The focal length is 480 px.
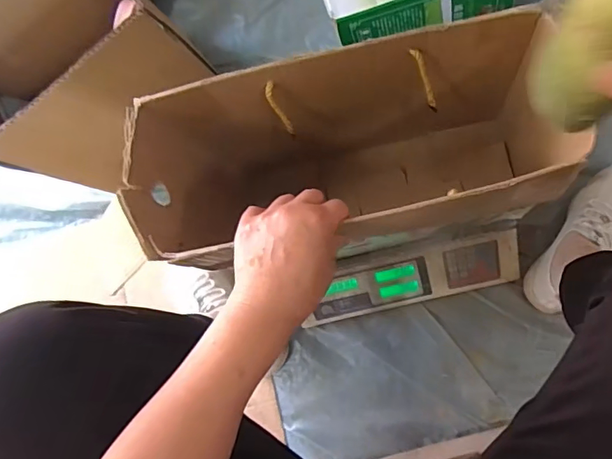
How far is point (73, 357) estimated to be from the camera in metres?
0.375

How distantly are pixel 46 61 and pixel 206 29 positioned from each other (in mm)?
261

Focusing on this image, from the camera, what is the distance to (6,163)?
642 millimetres

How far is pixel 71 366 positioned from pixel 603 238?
58.8cm

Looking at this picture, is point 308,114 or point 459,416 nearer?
point 308,114

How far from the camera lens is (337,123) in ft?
1.796

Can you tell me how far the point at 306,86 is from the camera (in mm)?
467

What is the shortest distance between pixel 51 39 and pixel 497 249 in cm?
64.9

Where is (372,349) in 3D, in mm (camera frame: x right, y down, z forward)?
(108, 183, 717)

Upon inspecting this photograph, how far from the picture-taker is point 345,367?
724 mm

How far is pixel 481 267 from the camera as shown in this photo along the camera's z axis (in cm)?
65.4

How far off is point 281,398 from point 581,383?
0.518m

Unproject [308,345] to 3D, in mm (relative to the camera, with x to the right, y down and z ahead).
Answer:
(11, 178, 742)

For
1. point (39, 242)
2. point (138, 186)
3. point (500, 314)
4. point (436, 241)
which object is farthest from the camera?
point (39, 242)

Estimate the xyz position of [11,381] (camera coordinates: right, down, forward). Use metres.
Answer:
(-0.190, 0.102, 0.363)

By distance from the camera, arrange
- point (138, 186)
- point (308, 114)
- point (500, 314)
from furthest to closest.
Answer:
point (500, 314) → point (308, 114) → point (138, 186)

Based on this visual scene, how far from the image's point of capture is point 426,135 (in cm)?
62.1

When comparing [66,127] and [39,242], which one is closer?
[66,127]

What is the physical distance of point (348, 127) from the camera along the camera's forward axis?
560mm

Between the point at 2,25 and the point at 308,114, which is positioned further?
the point at 2,25

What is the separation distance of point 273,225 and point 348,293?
0.346 metres

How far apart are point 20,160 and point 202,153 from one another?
0.865 feet

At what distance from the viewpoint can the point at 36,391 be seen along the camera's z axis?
0.363 meters
